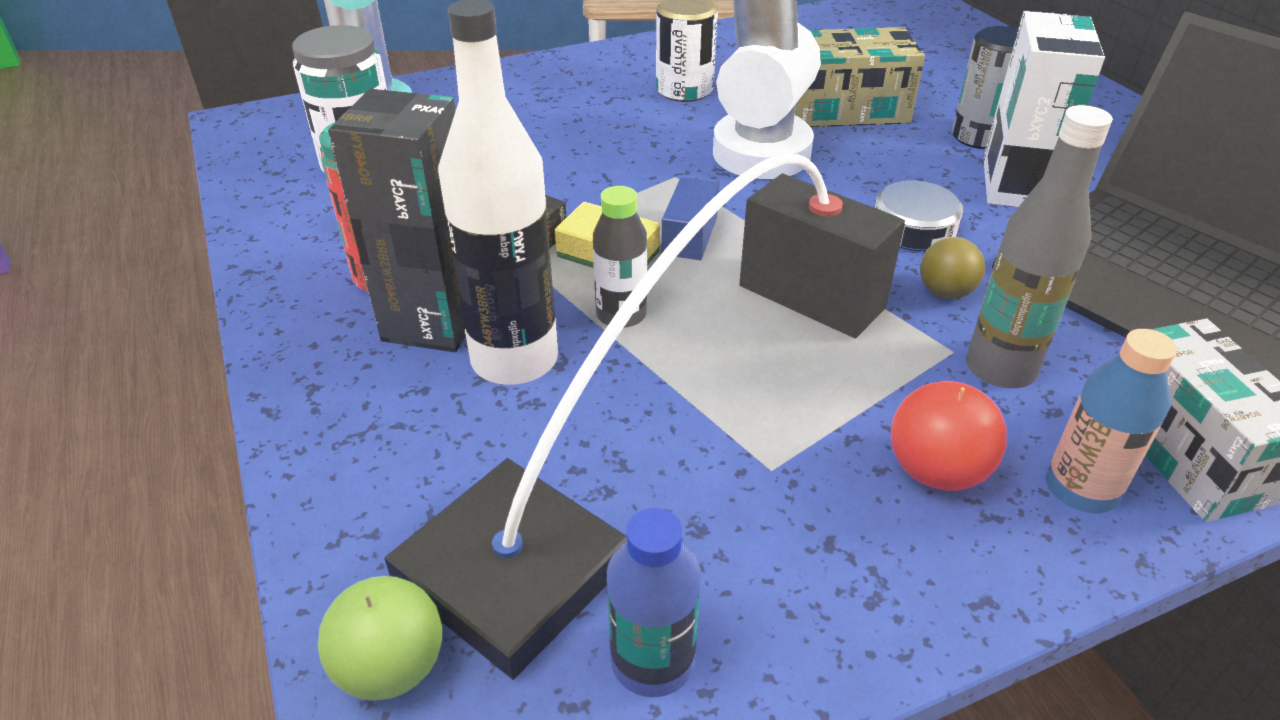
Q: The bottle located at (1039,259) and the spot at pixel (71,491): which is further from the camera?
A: The spot at pixel (71,491)
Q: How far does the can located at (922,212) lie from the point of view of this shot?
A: 90.1 cm
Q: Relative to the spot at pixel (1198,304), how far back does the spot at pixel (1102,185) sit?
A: 14.6 cm
